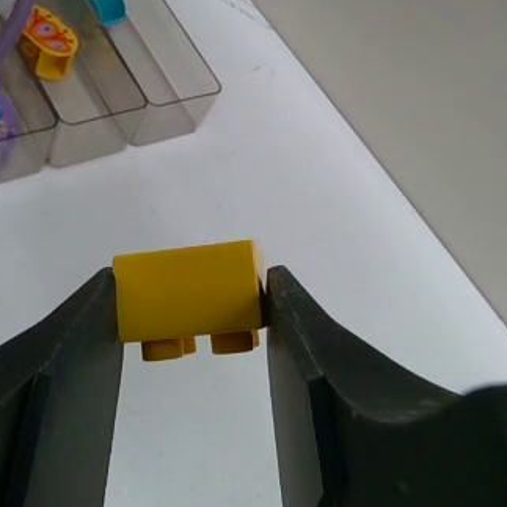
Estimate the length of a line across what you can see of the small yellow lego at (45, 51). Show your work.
Real size ≈ 5.0 cm
Edge pixels: (35, 72), (60, 22)
Apparent size = √((60 − 35)² + (72 − 22)²) = 56 px
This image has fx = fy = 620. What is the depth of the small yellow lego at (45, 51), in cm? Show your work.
Distance from the camera = focal length × real size / apparent size = 620 × 5.0 / 56 = 55.4 cm
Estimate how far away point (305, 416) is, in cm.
7.8
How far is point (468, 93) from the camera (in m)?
0.570
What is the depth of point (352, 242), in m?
0.593
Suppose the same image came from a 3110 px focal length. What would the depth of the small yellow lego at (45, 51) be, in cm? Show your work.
Distance from the camera = focal length × real size / apparent size = 3110 × 5.0 / 56 = 277.7 cm
